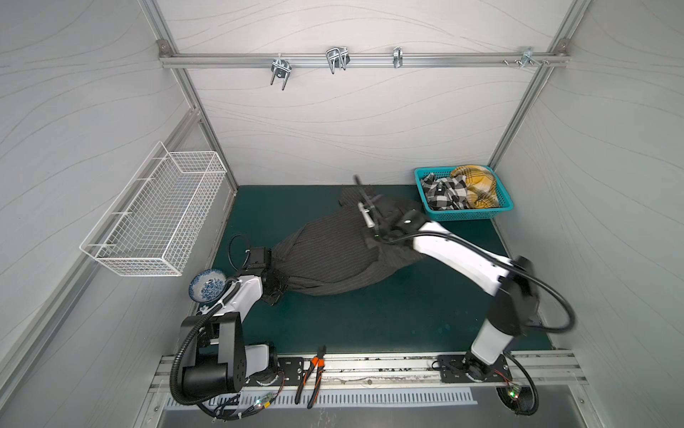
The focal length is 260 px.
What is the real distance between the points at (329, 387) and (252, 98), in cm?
97.3
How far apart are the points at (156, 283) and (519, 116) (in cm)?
135.0
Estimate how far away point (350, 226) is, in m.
1.10
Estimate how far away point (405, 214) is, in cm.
62.4
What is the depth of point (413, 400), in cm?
71.3
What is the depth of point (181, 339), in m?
0.42
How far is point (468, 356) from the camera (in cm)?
67.3
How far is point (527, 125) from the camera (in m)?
0.98
